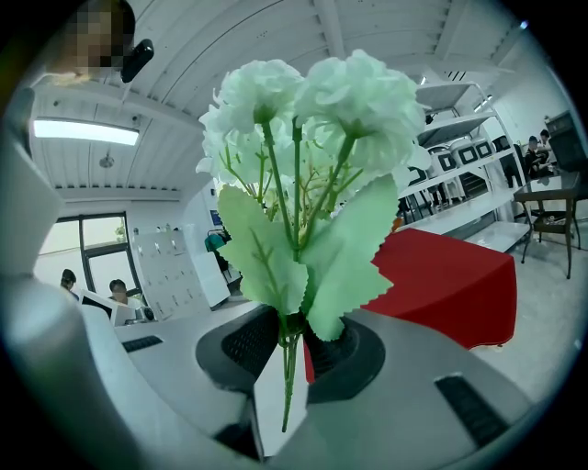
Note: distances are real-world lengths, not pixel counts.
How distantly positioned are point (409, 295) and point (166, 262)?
9.325 ft

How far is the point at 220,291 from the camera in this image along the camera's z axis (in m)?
2.50

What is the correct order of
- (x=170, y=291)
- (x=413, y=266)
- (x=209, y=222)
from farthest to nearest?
(x=209, y=222) → (x=170, y=291) → (x=413, y=266)

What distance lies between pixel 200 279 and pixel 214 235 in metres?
1.17

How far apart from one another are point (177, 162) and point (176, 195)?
1002 mm

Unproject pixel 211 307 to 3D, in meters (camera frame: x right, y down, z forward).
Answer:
(-1.563, 1.431, 2.242)

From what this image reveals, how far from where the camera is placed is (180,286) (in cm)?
187.0

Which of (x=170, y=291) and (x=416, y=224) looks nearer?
(x=416, y=224)

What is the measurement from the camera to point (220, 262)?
2.94 metres

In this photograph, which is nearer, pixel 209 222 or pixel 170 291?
pixel 170 291

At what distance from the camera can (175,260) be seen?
6.392 ft

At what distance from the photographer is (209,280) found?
239.1 centimetres

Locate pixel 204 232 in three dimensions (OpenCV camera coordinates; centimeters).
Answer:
(-218.1, 0.7, 305.9)

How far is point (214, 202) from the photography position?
11.951 ft

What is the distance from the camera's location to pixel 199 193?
3235 millimetres

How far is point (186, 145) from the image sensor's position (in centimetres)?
163.1

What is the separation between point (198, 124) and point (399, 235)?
247.1cm
